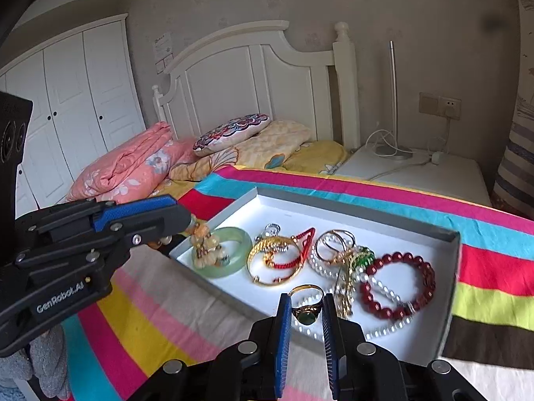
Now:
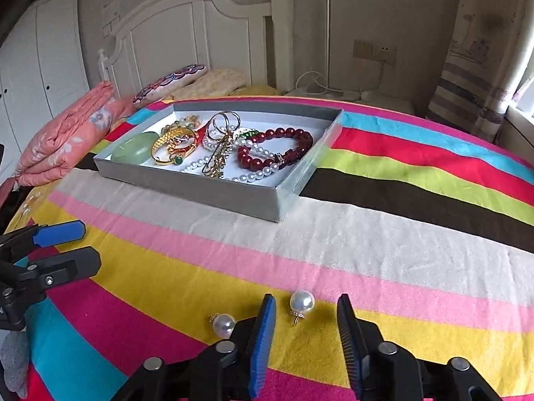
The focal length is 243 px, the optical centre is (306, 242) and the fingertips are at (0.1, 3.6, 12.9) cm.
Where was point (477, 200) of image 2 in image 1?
out of view
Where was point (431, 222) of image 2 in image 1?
[530, 369]
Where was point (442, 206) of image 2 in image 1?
out of view
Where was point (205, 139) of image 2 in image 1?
[311, 256]
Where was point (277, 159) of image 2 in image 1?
[408, 310]
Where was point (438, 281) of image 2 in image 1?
out of view
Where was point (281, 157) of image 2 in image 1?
[412, 308]
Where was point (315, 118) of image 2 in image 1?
[427, 236]
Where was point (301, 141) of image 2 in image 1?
[427, 280]
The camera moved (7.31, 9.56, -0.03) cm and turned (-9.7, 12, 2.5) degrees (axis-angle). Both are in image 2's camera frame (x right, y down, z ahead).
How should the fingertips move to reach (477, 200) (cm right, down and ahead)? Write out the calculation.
In image 1: out of view, so can't triangulate
Depth ~ 19.9 cm
Right of the camera ~ 17.4 cm
Down from the camera ~ -4.4 cm
From the fingertips = (right, down, depth) - fingertips = (17.4, -4.4, 19.9) - (0.1, 3.6, 12.9) = (17.3, -8.0, 7.0) cm
If I closed now, would that point be between the fingertips? no
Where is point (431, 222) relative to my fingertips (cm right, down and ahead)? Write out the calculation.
In image 1: (530, 369)
Lens distortion: too large to triangulate
Depth ~ 17.6 cm
Right of the camera ~ 10.1 cm
Down from the camera ~ -1.6 cm
From the fingertips = (right, down, depth) - fingertips = (10.1, -1.6, 17.6) - (0.1, 3.6, 12.9) = (10.0, -5.2, 4.7) cm
If I closed now, would that point be between the fingertips? no
